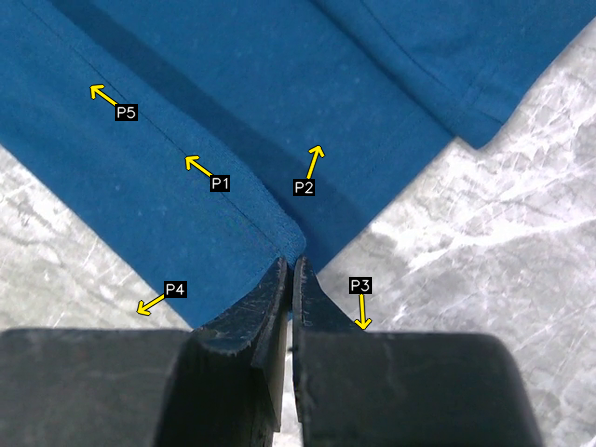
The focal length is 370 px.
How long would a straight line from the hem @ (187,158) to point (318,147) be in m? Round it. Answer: 0.07 m
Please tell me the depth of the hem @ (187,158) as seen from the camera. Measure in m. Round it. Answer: 0.19 m
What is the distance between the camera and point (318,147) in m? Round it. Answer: 0.19 m
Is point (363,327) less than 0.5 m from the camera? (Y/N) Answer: Y
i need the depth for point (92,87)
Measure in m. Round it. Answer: 0.19 m
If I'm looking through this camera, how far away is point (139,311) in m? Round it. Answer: 0.21 m
